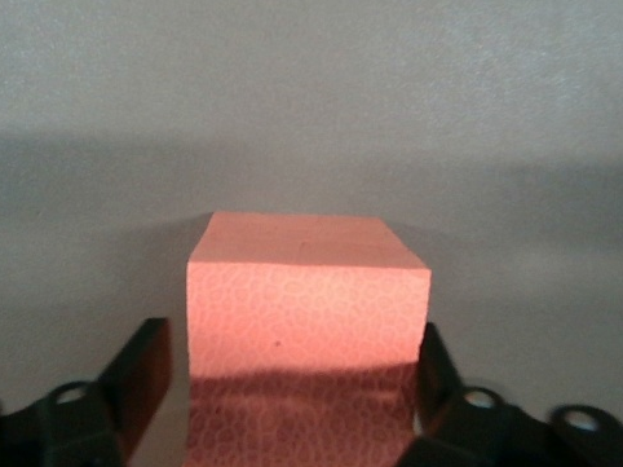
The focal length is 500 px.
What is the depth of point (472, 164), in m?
0.18
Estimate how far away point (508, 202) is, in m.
0.18
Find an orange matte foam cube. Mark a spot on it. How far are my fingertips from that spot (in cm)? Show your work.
Where the fingertips would meet: at (290, 355), depth ≈ 16.4 cm
Orange matte foam cube: at (308, 305), depth ≈ 12.3 cm
Forward = object depth - fingertip depth = 12.3 - 16.4 = -4.1 cm
Right of the fingertips ≈ 0.7 cm
Down from the fingertips ≈ -2.8 cm
Total distance = √(forward² + right² + down²) = √((-4.1)² + 0.7² + (-2.8)²) = 5.0 cm
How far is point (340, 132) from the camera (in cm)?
17.7
